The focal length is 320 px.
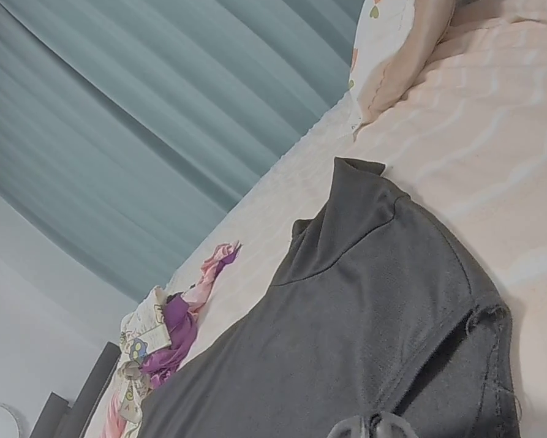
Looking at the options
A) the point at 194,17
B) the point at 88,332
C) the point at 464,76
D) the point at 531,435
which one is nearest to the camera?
the point at 531,435

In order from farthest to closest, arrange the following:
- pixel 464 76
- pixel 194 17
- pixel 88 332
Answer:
pixel 88 332 > pixel 194 17 > pixel 464 76

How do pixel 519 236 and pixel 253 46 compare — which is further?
pixel 253 46

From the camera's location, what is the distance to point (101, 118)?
1878 millimetres

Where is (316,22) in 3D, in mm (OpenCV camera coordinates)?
(153, -892, 1331)

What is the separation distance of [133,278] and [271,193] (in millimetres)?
2228

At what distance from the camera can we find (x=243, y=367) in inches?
11.40

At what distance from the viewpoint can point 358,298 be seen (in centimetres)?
20.5

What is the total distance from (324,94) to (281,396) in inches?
59.20

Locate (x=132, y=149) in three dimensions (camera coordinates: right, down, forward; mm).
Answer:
(-868, -423, 1942)

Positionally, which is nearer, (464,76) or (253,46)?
(464,76)

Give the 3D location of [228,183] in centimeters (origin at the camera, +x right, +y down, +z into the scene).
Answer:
(-26.7, -21.0, 193.2)

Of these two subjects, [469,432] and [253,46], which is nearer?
[469,432]

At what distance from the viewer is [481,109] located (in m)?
0.24

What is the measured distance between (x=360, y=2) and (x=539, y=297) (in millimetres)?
1534

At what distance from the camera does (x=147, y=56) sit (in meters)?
1.63

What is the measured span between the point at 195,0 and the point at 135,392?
159.6cm

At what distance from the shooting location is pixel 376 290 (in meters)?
0.19

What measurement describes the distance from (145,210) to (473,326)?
2.29m

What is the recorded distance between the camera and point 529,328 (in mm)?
94

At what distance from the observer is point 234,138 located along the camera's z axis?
176.0 centimetres

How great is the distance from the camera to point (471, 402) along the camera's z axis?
0.303 feet

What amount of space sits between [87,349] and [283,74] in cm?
267.8
